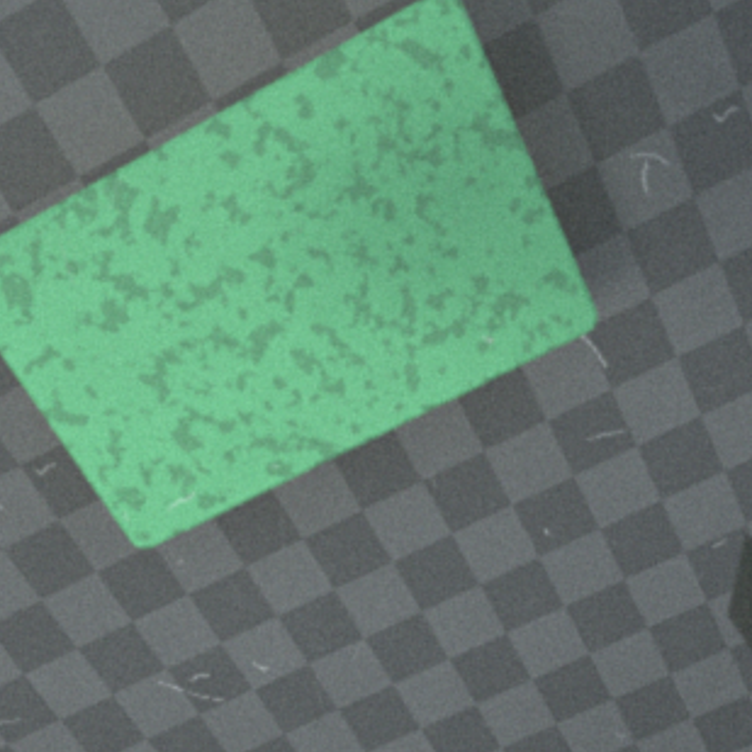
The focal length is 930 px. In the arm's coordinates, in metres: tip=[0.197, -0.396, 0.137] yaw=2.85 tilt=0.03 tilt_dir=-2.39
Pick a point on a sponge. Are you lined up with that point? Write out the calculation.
Sponge: pixel (285, 278)
Going straight down, the gripper lands at: (317, 312)
Offset right in the picture ≈ -0.006 m
Offset up in the picture ≈ 0.007 m
Picture right, in the arm's axes = (cos(yaw), sin(yaw)) = (cos(2.85), sin(2.85)) = (-0.958, 0.287)
Picture up, in the arm's axes = (-sin(yaw), cos(yaw)) = (-0.287, -0.958)
Move = offset right · picture right + offset up · picture up = -0.006 · (-0.958, 0.287) + 0.007 · (-0.287, -0.958) = (0.004, -0.008) m
Target = tip + move = (0.197, -0.396) + (0.004, -0.008) = (0.201, -0.404) m
Distance to move = √(0.004² + (-0.008)²) = 0.009 m
Lined up (within 0.02 m)? 0.009 < 0.02, so yes
